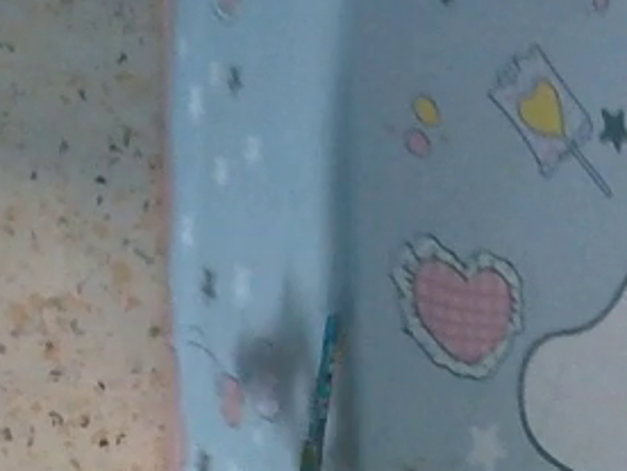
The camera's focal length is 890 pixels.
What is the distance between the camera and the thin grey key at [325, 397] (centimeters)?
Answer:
9.8
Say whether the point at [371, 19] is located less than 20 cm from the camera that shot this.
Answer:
yes
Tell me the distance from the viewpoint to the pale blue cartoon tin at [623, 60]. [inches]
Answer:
4.7
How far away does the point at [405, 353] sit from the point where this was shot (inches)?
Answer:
4.1
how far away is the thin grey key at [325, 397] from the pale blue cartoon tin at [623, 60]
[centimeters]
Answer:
6.2
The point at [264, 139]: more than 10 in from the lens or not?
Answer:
no
